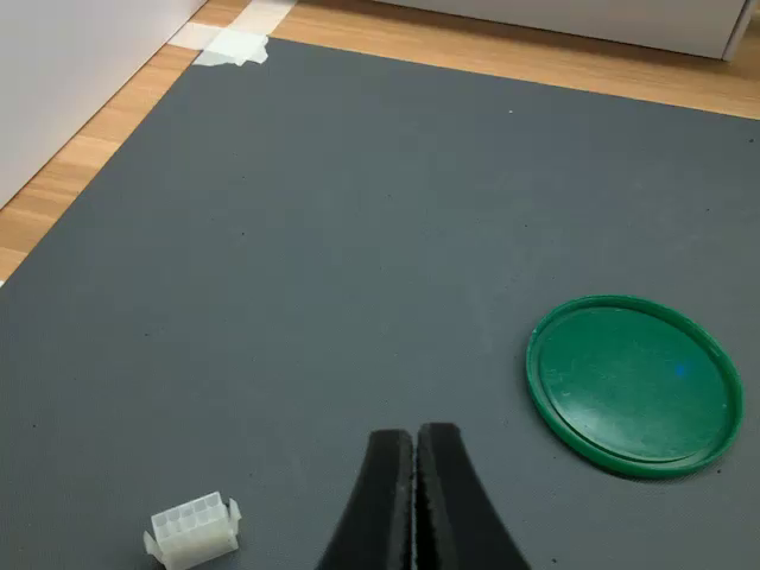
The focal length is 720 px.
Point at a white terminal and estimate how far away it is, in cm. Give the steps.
Location: (194, 531)
Edges: (146, 551), (241, 515)
Apparent size = √((241 − 146)² + (551 − 515)²) = 102 px
Real size ≈ 3.3 cm
Depth = focal length × real size / apparent size = 720 × 3.3 / 102 = 23.3 cm
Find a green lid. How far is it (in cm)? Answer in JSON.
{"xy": [633, 384], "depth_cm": 29.8}
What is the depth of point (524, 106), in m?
0.442
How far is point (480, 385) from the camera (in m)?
0.302
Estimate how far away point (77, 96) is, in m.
0.440
